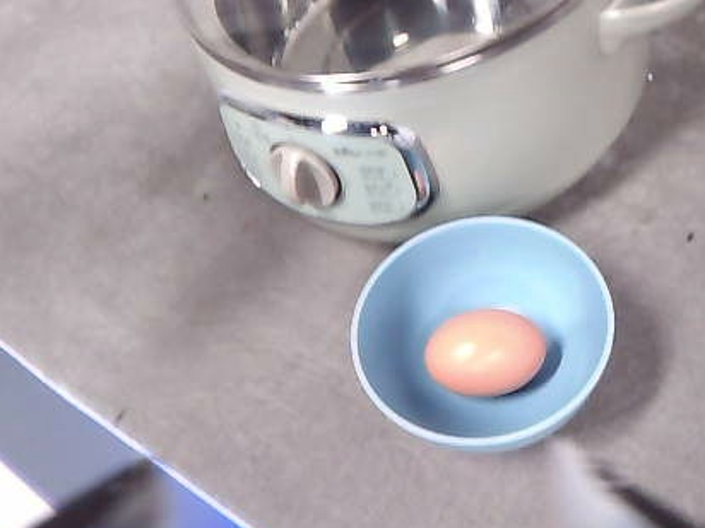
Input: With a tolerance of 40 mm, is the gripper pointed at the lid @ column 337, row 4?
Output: no
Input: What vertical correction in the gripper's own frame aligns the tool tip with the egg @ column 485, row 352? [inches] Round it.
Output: Go 3 in down.
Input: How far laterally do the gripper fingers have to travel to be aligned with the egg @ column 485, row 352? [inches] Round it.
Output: My estimate is 2 in right.
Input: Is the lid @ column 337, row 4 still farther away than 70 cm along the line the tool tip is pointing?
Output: no
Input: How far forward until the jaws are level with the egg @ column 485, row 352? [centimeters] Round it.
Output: About 22 cm along the axis.
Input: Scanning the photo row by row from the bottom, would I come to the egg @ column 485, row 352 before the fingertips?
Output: No.
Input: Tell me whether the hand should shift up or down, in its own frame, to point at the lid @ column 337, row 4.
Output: You'd move up.
